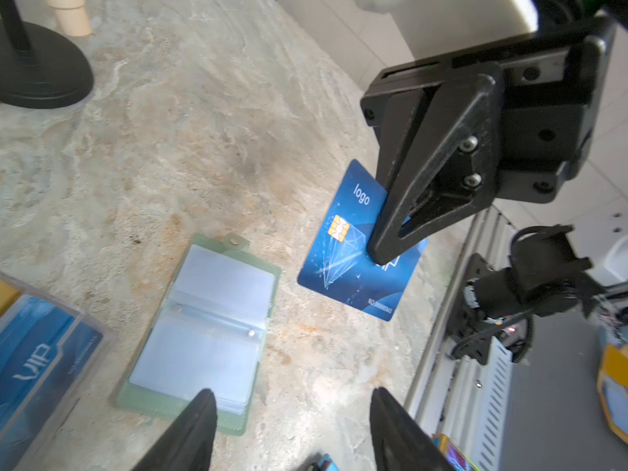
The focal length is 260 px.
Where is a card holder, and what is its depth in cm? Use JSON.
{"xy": [210, 322], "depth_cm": 24.8}
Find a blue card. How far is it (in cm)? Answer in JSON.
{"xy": [344, 261], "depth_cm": 12.1}
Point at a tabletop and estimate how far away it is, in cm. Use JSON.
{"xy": [214, 143], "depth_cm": 36.1}
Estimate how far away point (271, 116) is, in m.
0.437
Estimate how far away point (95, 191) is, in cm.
26.8
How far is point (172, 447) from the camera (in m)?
0.067
